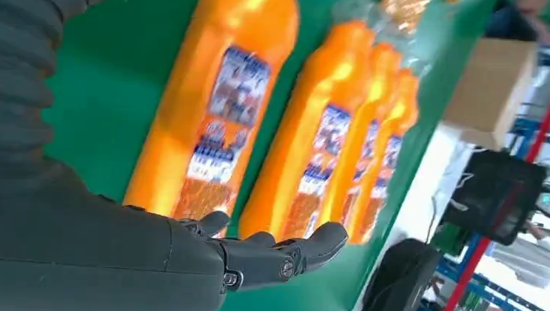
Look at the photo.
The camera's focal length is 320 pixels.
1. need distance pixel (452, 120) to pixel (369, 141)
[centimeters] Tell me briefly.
About 45.6 cm, straight-line.
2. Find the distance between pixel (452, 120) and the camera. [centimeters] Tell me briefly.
75.1 cm.
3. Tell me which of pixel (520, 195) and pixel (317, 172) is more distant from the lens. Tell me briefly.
Pixel (520, 195) lies farther out.
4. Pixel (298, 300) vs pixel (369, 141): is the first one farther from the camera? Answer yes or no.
yes
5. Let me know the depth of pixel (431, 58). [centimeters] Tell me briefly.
That's 59.8 cm.
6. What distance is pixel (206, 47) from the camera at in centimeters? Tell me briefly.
About 22.1 cm.
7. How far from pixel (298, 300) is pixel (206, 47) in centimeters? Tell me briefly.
approx 49.0 cm
